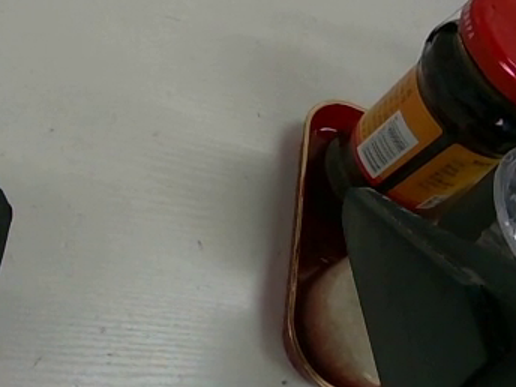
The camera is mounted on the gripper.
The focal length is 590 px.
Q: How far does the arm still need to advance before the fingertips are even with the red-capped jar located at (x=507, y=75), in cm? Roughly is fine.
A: 7 centimeters
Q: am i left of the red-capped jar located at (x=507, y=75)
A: Yes
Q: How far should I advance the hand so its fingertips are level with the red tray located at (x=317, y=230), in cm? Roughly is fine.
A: 7 centimeters
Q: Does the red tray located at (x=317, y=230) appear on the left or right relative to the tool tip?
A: Right
